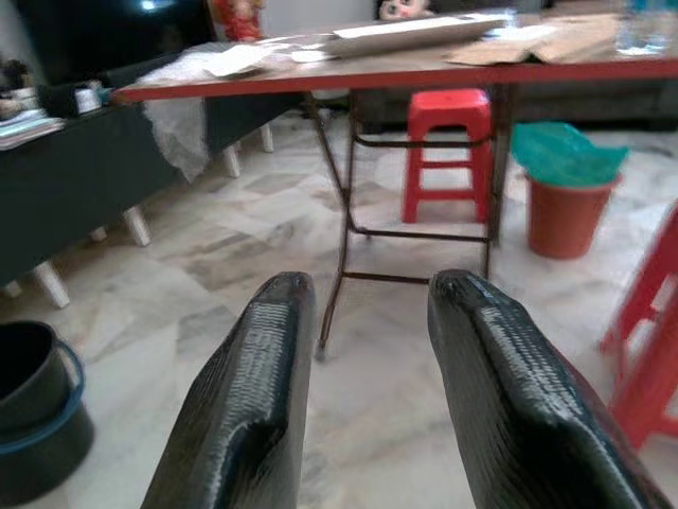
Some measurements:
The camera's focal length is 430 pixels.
depth from camera for pixel (496, 203)
(Unit: meters) Tell me briefly.
Answer: The range from the camera to pixel (496, 203) is 1.061 m.
So how far is pixel (657, 53) from pixel (503, 173), in meters? Tell me briefly.
Answer: Pixel (657, 53) and pixel (503, 173) are 0.513 m apart.
What's the depth of pixel (88, 91) in this frame, in meters? Tell me briefly.
Answer: Looking through the camera, pixel (88, 91) is about 1.376 m away.
What's the camera depth reading for pixel (609, 363), in meters? Tell me briefly.
Answer: The distance from the camera to pixel (609, 363) is 1.009 m.
What distance is pixel (657, 53) from the camera at, in meters? Tell me briefly.
Answer: The distance from the camera to pixel (657, 53) is 0.520 m.
What's the camera's distance to pixel (605, 351), in meters? Tell me briefly.
Answer: Pixel (605, 351) lies at roughly 1.039 m from the camera.
